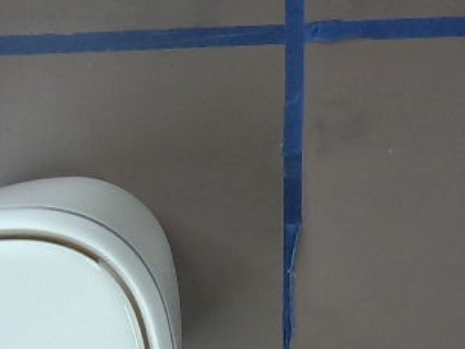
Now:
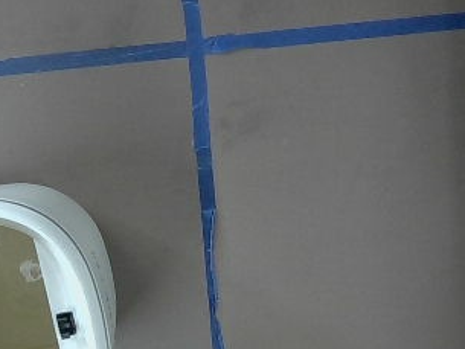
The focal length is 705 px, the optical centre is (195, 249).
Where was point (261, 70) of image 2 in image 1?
[369, 66]
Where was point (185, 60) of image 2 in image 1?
[281, 47]
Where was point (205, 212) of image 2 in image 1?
[288, 227]
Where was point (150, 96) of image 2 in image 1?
[236, 88]
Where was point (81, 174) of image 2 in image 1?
[149, 173]
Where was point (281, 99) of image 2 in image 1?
[389, 101]
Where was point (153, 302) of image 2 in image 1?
[218, 324]
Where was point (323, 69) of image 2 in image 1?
[444, 69]
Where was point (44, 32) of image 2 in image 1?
[119, 5]
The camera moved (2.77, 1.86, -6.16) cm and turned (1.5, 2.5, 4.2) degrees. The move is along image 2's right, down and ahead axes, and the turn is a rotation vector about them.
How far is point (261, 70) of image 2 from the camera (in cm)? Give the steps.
Match in image 1: (369, 66)
Lens distortion: small
With the camera's turn undone = (369, 66) rotated by (-1.5, -2.5, -4.2) degrees = (323, 76)
Disparity in x = 323 - 261 = 62 px
Pixels from centre = 323 - 195 = 128 px
Depth = (focal length * move right - pixels from centre * move ahead) / disparity = (705 * 2.77 - 128 * (-6.16)) / 62 = (1952.85 - (-788.48)) / 62 = 2741.33 / 62 = 44.2 cm
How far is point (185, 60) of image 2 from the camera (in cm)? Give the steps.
Match in image 1: (281, 47)
Lens distortion: small
With the camera's turn undone = (281, 47) rotated by (-1.5, -2.5, -4.2) degrees = (235, 63)
Disparity in x = 235 - 185 = 50 px
Pixels from centre = 235 - 195 = 40 px
Depth = (focal length * move right - pixels from centre * move ahead) / disparity = (705 * 2.77 - 40 * (-6.16)) / 50 = (1952.85 - (-246.4)) / 50 = 2199.25 / 50 = 44.0 cm
